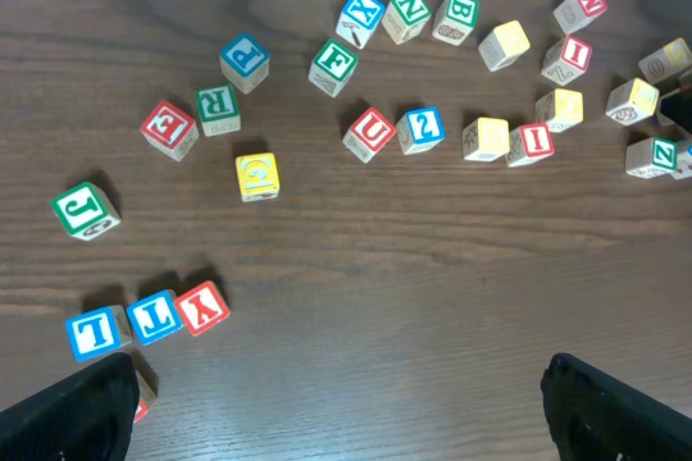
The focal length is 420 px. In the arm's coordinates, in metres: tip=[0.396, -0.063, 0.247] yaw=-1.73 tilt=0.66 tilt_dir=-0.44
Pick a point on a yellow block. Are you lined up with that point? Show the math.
Yellow block: at (494, 127)
Spot straight below the gripper: (268, 322)
Error right in the picture ≈ 0.190 m
Error up in the picture ≈ 0.172 m
Picture right, in the arm's axes = (cos(yaw), sin(yaw)) = (cos(-1.73), sin(-1.73)) = (-0.159, -0.987)
Picture up, in the arm's axes = (-sin(yaw), cos(yaw)) = (0.987, -0.159)
Move = error right × picture right + error up × picture up = 0.190 × (-0.159, -0.987) + 0.172 × (0.987, -0.159) = (0.140, -0.215) m
Target = tip + move = (0.396, -0.063) + (0.140, -0.215) = (0.536, -0.278) m
Length of the move = √(0.140² + (-0.215)²) = 0.257 m
Lined up (within 0.02 m)? 0.257 ≥ 0.02, so no
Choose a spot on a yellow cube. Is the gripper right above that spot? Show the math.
Yellow cube: at (258, 173)
Spot straight below the gripper: (268, 322)
Error right in the picture ≈ -0.014 m
Error up in the picture ≈ 0.115 m
Picture right, in the arm's axes = (cos(yaw), sin(yaw)) = (cos(-1.73), sin(-1.73)) = (-0.159, -0.987)
Picture up, in the arm's axes = (-sin(yaw), cos(yaw)) = (0.987, -0.159)
Move = error right × picture right + error up × picture up = -0.014 × (-0.159, -0.987) + 0.115 × (0.987, -0.159) = (0.116, -0.004) m
Target = tip + move = (0.396, -0.063) + (0.116, -0.004) = (0.512, -0.067) m
Length of the move = √(0.116² + (-0.004)²) = 0.116 m
Lined up (within 0.02 m)? 0.116 ≥ 0.02, so no
